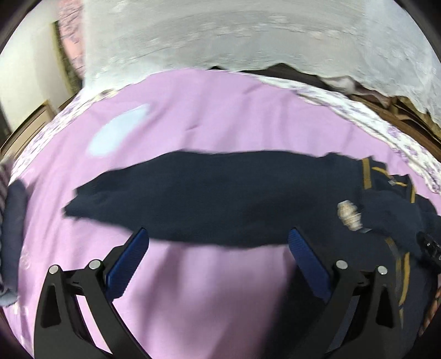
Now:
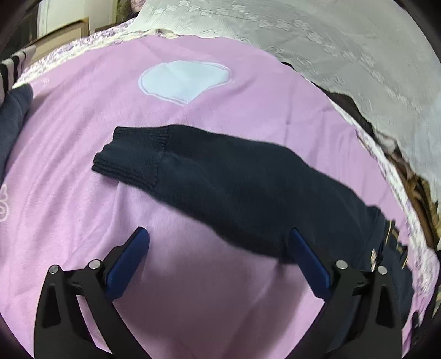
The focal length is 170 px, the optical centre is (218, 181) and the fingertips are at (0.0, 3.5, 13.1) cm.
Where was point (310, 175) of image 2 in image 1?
[204, 162]
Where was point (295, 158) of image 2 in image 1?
[182, 156]
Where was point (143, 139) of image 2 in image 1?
[87, 189]
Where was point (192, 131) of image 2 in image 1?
[114, 172]
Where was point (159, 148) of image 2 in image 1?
[94, 192]
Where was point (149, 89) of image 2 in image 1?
[93, 153]
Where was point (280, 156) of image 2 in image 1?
[168, 161]
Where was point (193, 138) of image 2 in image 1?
[113, 176]
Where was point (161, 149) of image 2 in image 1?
[95, 192]
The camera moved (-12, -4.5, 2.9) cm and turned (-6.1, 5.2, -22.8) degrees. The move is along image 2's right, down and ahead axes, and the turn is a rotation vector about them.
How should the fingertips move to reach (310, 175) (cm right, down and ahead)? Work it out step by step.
In image 1: (204, 162)
Lens distortion: too large to triangulate
Depth ≈ 17.6 cm
Right of the camera ≈ 10.7 cm
Down from the camera ≈ -0.7 cm
Offset = (right, down, depth) - fingertips = (10.7, -0.7, 17.6) - (0.0, 3.5, 13.1) = (10.7, -4.2, 4.5) cm
Is that point where the fingertips would close? no
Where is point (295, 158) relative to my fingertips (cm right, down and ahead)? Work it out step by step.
In image 1: (182, 156)
Lens distortion: small
Corrected for the turn = (182, 156) rotated by (6.1, -5.2, 22.8) degrees = (182, 121)
Parallax in x = 182 - 295 = -113 px
Pixels from centre = 182 - 218 = -36 px
Depth = (focal length * move right - pixels from centre * move ahead) / parallax = (170 * (-12) - (-36) * 2.9) / (-113) = (-2040 - (-104.4)) / (-113) = -1935.6 / (-113) = 17.1 cm
Right of the camera ≈ 8.4 cm
Down from the camera ≈ -2.5 cm
Offset = (right, down, depth) - fingertips = (8.4, -2.5, 17.1) - (0.0, 3.5, 13.1) = (8.4, -6.0, 4.0) cm
Is that point where the fingertips would close? no
